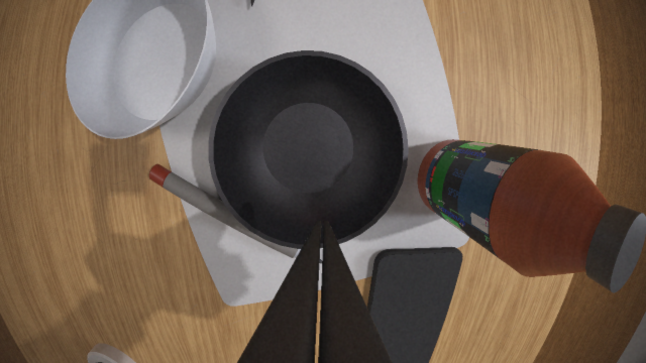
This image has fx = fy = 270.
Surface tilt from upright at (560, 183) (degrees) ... 30
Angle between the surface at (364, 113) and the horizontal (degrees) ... 47
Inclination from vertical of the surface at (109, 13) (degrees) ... 14
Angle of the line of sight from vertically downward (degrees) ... 11
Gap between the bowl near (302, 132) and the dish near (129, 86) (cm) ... 2
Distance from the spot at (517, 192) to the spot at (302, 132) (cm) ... 13
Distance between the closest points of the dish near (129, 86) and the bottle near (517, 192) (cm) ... 15
